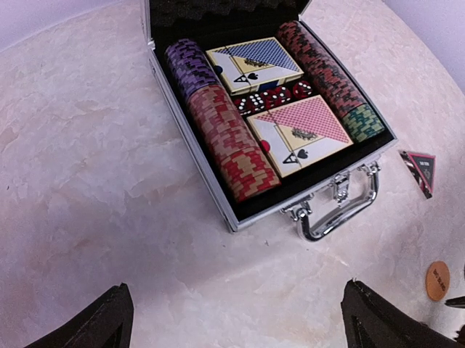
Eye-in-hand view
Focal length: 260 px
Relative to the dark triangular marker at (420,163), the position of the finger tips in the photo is lower.
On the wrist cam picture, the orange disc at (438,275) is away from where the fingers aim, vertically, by 117 millimeters down.
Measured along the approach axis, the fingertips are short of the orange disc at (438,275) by 80 millimeters.
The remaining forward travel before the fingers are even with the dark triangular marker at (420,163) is 179 millimeters.
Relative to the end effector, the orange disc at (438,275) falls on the right.
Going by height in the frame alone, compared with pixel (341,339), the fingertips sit higher.
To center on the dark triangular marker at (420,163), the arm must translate right.
